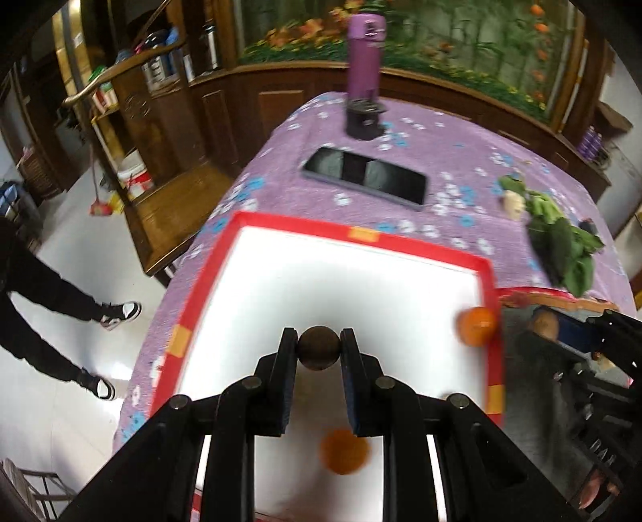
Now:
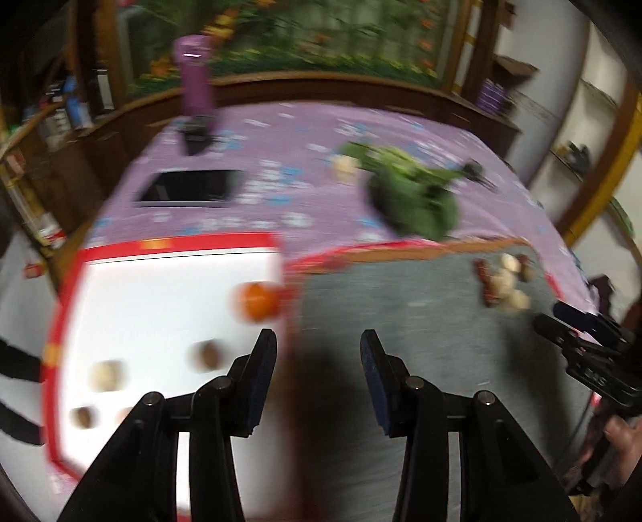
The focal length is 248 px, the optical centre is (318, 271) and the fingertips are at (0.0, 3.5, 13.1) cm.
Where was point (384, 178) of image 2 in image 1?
[561, 233]
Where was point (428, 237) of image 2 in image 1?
[569, 291]
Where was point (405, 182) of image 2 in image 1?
[571, 242]
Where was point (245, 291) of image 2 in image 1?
[472, 315]
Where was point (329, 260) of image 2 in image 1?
[520, 298]
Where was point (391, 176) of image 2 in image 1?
[568, 233]
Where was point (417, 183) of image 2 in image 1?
[578, 243]
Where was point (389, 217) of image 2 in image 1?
[550, 265]
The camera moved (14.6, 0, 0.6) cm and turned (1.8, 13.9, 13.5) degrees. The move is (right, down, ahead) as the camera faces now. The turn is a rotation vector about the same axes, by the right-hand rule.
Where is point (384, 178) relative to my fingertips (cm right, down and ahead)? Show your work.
In image 1: (561, 233)
Lens distortion: too large to triangulate
Estimated depth ~ 23.2 cm
Right of the camera ~ 6.7 cm
Down from the camera ~ -9.4 cm
Offset = (right, down, depth) - fingertips = (6.7, -9.4, 23.2) - (0.0, 3.5, 13.1) = (6.7, -12.9, 10.1) cm
Is that point where the fingertips would close? no
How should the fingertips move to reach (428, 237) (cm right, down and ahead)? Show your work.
In image 1: (569, 291)
Lens distortion: too large to triangulate
Estimated depth ~ 26.3 cm
Right of the camera ~ 12.7 cm
Down from the camera ~ -3.9 cm
Offset = (right, down, depth) - fingertips = (12.7, -3.9, 26.3) - (0.0, 3.5, 13.1) = (12.7, -7.4, 13.2) cm
Is that point where the fingertips would close? no
